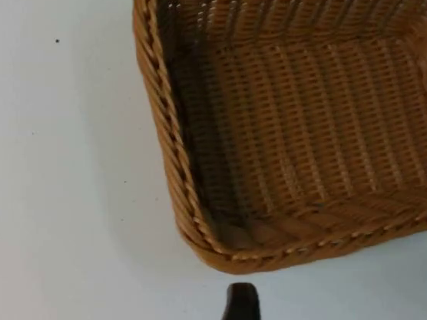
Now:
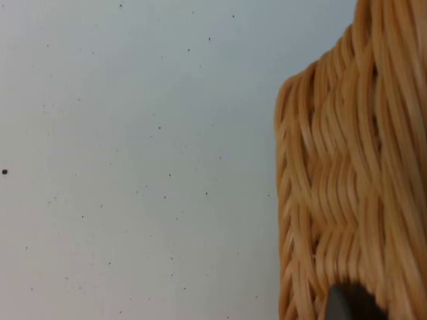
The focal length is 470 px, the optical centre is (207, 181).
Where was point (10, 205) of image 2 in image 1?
[77, 63]
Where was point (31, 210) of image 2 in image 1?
[91, 67]
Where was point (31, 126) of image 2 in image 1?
[86, 12]
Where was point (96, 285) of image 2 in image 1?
[138, 115]
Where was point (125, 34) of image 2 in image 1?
out of view
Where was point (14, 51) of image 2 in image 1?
out of view
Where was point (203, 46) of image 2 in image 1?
out of view
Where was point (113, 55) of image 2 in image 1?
out of view
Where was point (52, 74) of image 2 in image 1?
out of view
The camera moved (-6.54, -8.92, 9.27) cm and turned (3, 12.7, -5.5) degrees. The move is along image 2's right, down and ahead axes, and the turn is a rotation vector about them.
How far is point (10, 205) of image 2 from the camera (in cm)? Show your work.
Same point in image 1: (77, 63)
Lens distortion: small
With the camera's turn undone = (77, 63) rotated by (-3, -12.7, 5.5) degrees = (-30, 62)
Shift in y = 62 - 205 = -143 px
Pixels from centre = 62 - 181 = -119 px
Depth = (focal length * move down - pixels from centre * move ahead) / shift = (470 * (-8.92) - (-119) * 9.27) / (-143) = (-4192.4 - (-1103.13)) / (-143) = -3089.27 / (-143) = 21.6 cm
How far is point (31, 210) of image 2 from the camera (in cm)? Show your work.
Same point in image 1: (91, 67)
Lens distortion: small
With the camera's turn undone = (91, 67) rotated by (-3, -12.7, 5.5) degrees = (-14, 68)
Shift in y = 68 - 210 = -142 px
Pixels from centre = 68 - 181 = -113 px
Depth = (focal length * move down - pixels from centre * move ahead) / shift = (470 * (-8.92) - (-113) * 9.27) / (-142) = (-4192.4 - (-1047.51)) / (-142) = -3144.89 / (-142) = 22.1 cm
